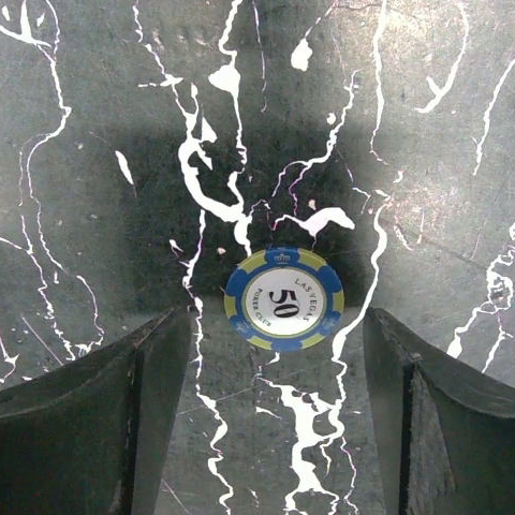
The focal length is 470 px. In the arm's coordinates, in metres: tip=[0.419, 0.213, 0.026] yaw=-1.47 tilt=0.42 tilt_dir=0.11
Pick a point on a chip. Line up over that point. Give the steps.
Chip: pixel (282, 292)
Going straight down, the gripper lands at: (274, 307)
Offset right in the picture ≈ 0.003 m
Offset up in the picture ≈ 0.006 m
Picture right, in the arm's axes = (cos(yaw), sin(yaw)) = (cos(-1.47), sin(-1.47)) = (0.101, -0.995)
Picture up, in the arm's axes = (-sin(yaw), cos(yaw)) = (0.995, 0.101)
Move = offset right * picture right + offset up * picture up = 0.003 * (0.101, -0.995) + 0.006 * (0.995, 0.101) = (0.006, -0.002) m
Target = tip + move = (0.419, 0.213) + (0.006, -0.002) = (0.425, 0.211) m
Length of the move = sqrt(0.006^2 + (-0.002)^2) = 0.006 m
Lined up to begin with (within 0.02 m)? 0.006 < 0.02, so yes
